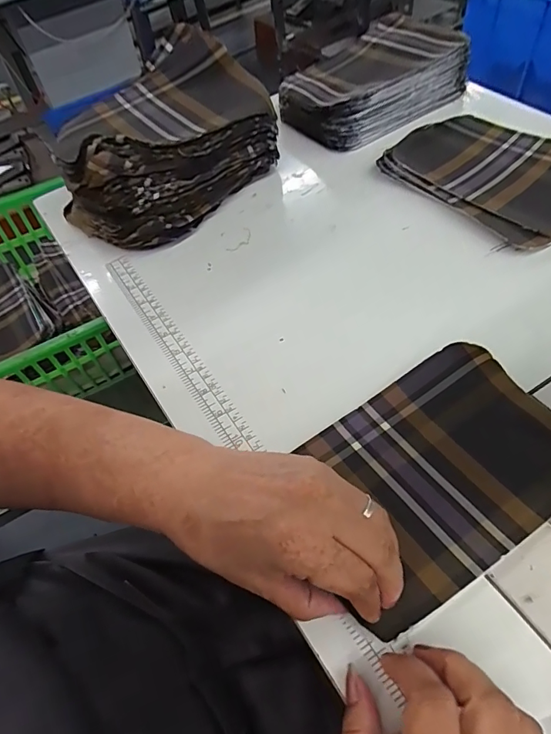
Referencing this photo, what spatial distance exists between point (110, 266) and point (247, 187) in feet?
0.57

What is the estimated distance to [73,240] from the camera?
1.649ft

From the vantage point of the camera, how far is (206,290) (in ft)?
1.39

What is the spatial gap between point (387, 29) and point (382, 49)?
0.04 m

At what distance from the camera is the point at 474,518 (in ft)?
0.88

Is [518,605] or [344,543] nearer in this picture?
[344,543]

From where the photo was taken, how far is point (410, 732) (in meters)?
0.16

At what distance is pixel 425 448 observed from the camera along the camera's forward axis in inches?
11.88

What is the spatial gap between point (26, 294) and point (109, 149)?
15.78 inches

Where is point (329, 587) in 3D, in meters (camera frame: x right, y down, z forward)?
(0.025, 0.104, 0.195)

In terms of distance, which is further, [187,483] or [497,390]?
[497,390]

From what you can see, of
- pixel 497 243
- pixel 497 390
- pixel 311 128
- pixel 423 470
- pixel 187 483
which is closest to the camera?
pixel 187 483

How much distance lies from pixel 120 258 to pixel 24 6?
133.1cm

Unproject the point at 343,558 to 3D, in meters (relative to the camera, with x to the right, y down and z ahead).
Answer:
(0.032, 0.091, 0.198)

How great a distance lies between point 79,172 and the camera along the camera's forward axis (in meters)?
0.42

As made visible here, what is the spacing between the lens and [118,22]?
1.62 m

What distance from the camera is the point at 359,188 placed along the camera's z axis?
511 mm

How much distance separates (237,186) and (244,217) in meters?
0.05

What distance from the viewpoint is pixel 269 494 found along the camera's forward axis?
0.675 ft

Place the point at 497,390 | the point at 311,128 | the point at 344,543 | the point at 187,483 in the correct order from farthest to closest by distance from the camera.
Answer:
the point at 311,128 → the point at 497,390 → the point at 187,483 → the point at 344,543

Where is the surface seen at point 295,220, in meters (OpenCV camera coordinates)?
(0.020, -0.144, 0.478)

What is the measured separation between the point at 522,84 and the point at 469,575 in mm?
1146

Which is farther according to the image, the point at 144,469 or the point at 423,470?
the point at 423,470
